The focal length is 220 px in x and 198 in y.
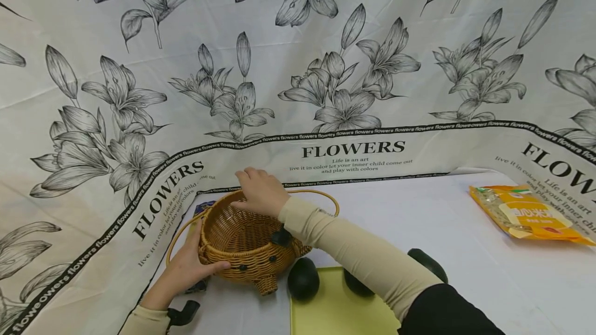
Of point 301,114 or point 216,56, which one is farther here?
point 301,114

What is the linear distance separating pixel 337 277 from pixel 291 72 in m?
0.53

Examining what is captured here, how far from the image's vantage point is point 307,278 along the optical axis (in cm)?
45.0

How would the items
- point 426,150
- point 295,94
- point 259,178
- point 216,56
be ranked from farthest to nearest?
point 426,150 > point 295,94 > point 216,56 > point 259,178

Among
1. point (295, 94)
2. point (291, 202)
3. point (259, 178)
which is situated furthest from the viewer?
point (295, 94)

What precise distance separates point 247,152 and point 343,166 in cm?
30.8

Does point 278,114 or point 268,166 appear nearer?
point 278,114

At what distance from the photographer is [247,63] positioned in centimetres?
52.1

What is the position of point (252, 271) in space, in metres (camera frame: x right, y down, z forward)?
(-0.069, 0.220, 0.425)

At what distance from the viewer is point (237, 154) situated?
68.8 centimetres

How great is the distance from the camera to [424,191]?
680mm

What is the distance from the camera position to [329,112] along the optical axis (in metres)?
0.60

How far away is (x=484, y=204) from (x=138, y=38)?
91.8cm

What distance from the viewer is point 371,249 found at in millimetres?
302

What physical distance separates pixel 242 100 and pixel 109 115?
11.18 inches

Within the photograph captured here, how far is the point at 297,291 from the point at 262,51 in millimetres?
562

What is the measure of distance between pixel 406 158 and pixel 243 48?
56.6 centimetres

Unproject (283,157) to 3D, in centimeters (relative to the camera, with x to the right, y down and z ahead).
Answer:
(-1.6, -3.5, 70.6)

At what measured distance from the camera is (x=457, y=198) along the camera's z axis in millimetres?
635

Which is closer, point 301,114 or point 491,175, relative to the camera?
point 301,114

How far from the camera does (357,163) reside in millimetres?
705

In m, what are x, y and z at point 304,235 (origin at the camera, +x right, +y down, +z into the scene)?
(0.023, 0.117, 0.347)

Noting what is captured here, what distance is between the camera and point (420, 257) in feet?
1.47
